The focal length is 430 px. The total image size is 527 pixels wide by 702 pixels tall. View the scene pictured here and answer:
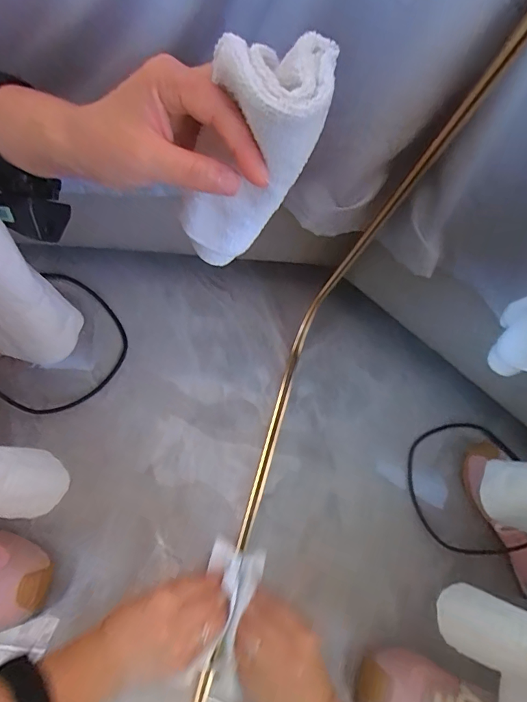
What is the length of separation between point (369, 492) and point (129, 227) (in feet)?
1.43

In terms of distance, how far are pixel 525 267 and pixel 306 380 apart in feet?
0.88

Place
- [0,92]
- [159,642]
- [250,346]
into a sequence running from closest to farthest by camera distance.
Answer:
[0,92] → [159,642] → [250,346]

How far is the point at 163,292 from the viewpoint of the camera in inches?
22.60

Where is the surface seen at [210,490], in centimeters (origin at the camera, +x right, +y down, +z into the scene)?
(-6.0, 15.7, 48.4)

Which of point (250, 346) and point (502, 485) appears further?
point (250, 346)

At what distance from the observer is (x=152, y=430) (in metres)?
0.51

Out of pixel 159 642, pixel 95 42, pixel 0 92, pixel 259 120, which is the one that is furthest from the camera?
pixel 159 642

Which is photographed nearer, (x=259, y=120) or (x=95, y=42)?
(x=259, y=120)

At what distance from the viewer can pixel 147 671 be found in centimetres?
34.8

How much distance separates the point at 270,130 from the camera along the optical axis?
0.677 feet

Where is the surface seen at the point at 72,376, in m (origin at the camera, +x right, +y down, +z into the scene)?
(-0.237, 0.032, 0.531)

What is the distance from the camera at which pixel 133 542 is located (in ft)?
1.49

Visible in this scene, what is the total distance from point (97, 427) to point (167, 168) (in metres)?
0.36

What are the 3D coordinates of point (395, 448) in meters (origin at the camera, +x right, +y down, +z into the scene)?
(0.179, 0.132, 0.582)

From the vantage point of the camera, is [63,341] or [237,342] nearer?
[63,341]

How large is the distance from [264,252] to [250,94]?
1.081 ft

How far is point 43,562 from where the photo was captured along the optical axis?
426mm

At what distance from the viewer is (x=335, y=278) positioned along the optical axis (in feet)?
1.56

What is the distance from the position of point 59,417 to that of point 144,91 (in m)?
0.39

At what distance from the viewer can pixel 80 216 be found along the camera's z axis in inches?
18.31

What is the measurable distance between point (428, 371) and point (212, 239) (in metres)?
0.42

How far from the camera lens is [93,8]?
29.0 cm
